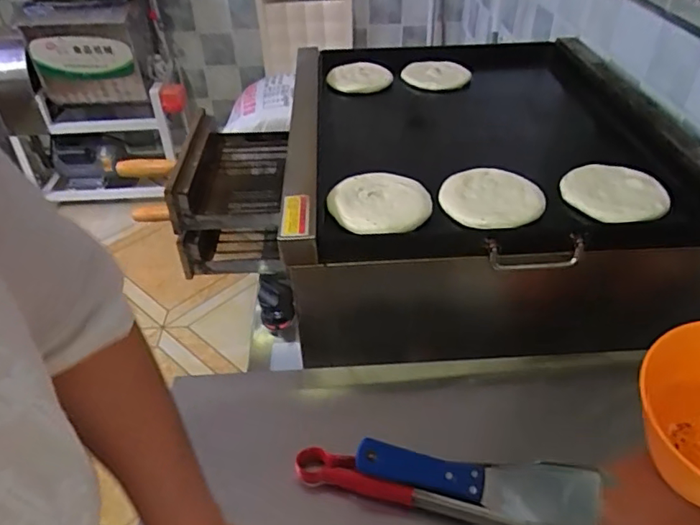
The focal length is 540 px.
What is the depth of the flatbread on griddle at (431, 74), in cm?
103.8
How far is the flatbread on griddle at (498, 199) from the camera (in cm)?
69.2
